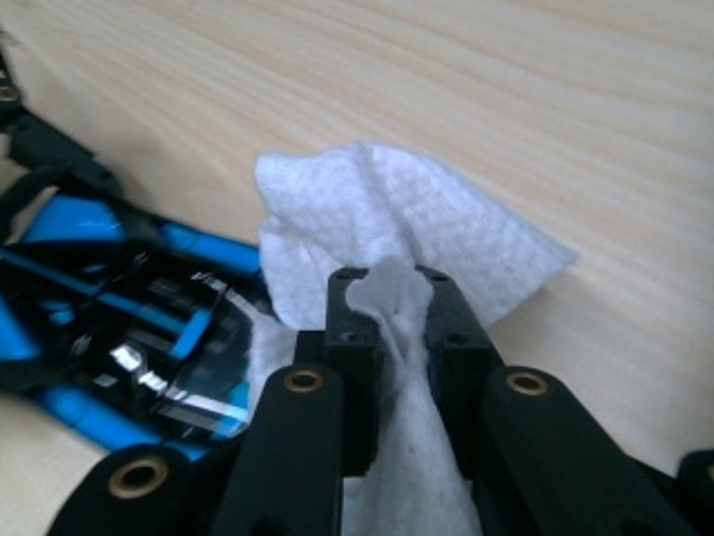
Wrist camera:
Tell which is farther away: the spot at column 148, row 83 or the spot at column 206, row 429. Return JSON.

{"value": "spot at column 148, row 83"}

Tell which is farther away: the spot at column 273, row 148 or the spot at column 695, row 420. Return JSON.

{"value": "spot at column 273, row 148"}

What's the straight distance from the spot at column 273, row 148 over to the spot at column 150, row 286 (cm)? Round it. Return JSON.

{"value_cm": 8}

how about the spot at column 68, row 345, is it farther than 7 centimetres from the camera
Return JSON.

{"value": true}

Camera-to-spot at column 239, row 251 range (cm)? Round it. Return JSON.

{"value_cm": 13}

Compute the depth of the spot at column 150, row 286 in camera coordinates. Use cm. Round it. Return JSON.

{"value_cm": 12}

